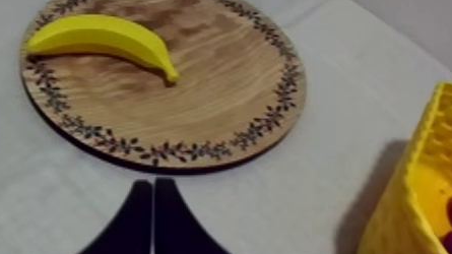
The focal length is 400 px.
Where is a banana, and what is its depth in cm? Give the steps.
Location: (87, 34)
Endpoints: (40, 29), (168, 54)
Size in the image = sqrt((168 - 40)**2 + (54 - 29)**2) = 130 px
Actual size ~ 12.8 cm
Depth = focal length * actual size / size in the image = 400 * 12.8 / 130 = 39.4 cm
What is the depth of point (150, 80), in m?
0.383
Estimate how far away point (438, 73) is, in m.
0.497
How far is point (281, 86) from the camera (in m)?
0.396
